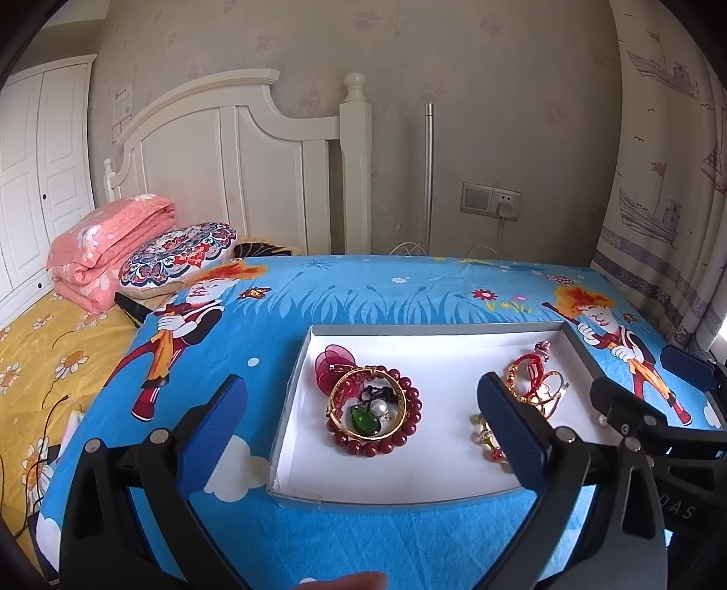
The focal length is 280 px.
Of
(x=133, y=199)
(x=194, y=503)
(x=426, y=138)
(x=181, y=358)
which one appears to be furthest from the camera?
(x=133, y=199)

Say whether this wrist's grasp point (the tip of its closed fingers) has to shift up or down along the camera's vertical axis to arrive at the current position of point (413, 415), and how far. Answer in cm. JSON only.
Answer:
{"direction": "down", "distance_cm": 5.8}

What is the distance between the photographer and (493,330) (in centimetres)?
27.6

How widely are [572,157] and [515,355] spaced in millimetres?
717

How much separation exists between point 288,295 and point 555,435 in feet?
1.195

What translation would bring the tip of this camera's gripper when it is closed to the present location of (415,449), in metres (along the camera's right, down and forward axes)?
(0.040, 0.080, 0.059)

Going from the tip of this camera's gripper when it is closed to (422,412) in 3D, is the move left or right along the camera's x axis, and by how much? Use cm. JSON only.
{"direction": "right", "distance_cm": 5.0}

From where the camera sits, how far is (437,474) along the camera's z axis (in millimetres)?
170

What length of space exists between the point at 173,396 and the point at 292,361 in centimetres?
13.6

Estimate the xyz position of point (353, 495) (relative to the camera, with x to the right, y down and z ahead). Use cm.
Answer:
(-0.6, 13.6, 15.9)

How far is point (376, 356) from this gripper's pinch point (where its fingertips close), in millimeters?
141

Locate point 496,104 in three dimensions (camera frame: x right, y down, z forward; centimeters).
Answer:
(37.1, -53.8, 57.1)

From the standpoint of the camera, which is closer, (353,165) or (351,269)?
(351,269)

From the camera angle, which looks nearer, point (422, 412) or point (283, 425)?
point (283, 425)

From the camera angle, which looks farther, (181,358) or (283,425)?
(181,358)

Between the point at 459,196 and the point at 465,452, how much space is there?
2.370 ft

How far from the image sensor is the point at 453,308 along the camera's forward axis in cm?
35.7

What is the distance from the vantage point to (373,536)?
0.132m

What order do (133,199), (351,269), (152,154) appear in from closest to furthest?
(351,269) < (133,199) < (152,154)

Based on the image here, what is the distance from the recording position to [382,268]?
45.0 centimetres

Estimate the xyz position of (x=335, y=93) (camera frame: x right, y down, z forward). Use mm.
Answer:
(-82, -612, 668)

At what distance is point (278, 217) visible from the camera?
2.857ft

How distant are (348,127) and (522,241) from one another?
23.80 inches

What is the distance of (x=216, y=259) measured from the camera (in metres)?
0.616

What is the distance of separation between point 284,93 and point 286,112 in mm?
71

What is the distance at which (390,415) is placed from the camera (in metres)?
0.212

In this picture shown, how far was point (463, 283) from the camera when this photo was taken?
16.40 inches
